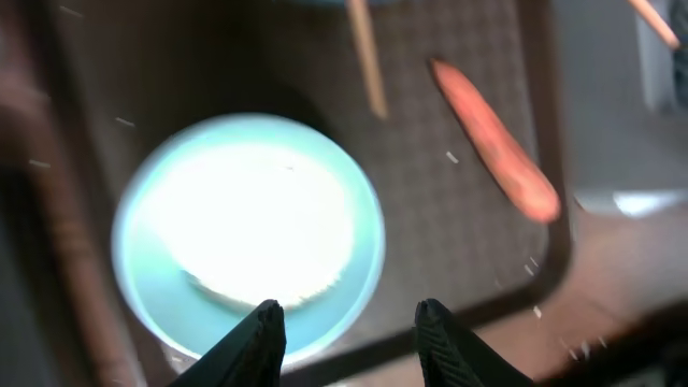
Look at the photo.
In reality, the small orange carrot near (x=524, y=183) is 2.1 centimeters wide.
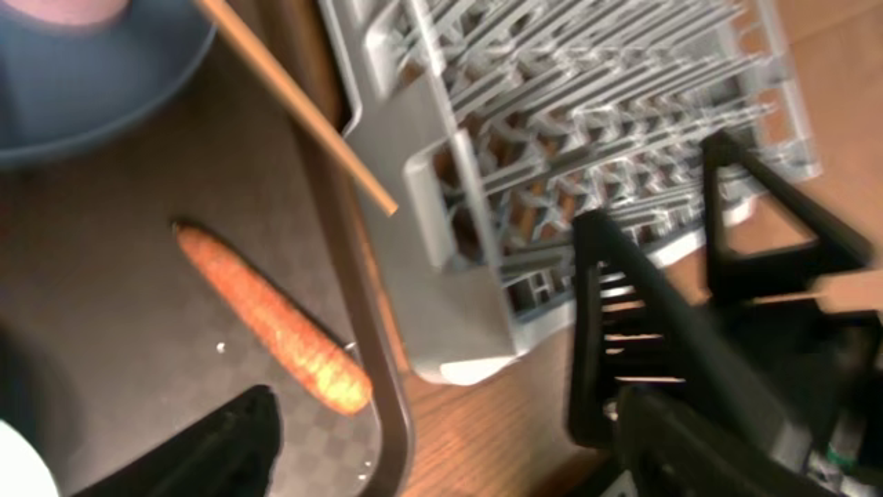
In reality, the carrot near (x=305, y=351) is 2.1 centimeters wide.
